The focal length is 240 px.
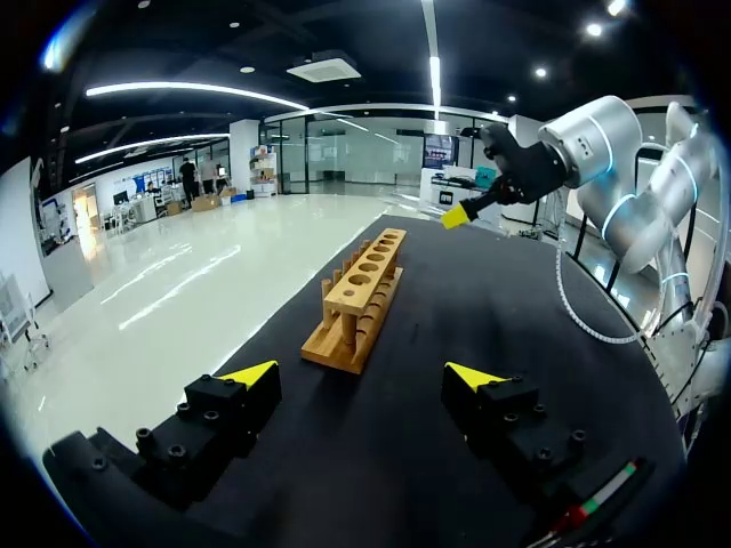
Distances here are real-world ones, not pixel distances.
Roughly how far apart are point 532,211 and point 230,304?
535.7cm

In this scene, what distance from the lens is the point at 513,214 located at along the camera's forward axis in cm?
426.9

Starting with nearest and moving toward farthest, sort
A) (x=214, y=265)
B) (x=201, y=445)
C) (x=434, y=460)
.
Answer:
1. (x=201, y=445)
2. (x=434, y=460)
3. (x=214, y=265)

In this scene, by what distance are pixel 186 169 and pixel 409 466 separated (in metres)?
6.51

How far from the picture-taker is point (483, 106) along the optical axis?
3976 mm

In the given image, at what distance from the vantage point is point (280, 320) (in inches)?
12.52

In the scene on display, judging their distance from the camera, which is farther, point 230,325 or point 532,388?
point 230,325

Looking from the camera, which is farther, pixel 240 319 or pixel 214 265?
pixel 214 265

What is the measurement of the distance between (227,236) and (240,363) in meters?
3.86

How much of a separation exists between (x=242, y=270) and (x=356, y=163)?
186.99 inches

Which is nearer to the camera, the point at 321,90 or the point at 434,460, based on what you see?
the point at 434,460

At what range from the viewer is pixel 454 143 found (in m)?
4.11

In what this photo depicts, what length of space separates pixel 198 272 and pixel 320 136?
516.4 centimetres

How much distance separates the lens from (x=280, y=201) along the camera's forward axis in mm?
5436

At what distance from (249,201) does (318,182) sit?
6.421 ft

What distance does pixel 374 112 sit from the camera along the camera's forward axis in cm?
522.1

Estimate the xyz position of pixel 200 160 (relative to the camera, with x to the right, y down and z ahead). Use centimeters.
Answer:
(-540.1, -374.3, 548.5)

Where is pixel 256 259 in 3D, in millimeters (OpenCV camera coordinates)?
(-1352, -225, 2597)

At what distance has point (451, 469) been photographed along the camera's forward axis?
0.455 ft

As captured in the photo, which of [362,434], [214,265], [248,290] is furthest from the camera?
[214,265]

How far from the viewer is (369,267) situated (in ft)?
0.94

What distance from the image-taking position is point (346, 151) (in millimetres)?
5805

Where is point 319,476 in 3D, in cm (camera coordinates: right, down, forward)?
(-4.0, 15.1, 13.5)
